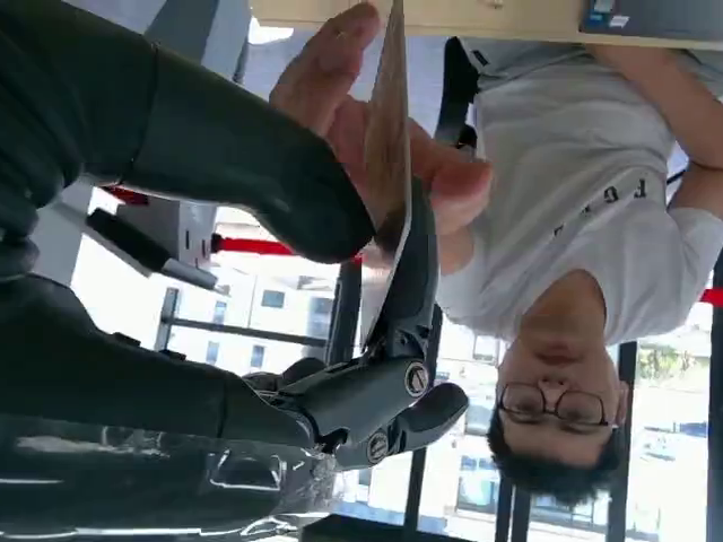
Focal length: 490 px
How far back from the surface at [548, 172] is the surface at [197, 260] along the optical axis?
551 mm.
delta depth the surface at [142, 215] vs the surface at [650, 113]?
452 mm.
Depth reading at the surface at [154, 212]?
1187 mm.
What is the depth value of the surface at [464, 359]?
3666 mm.
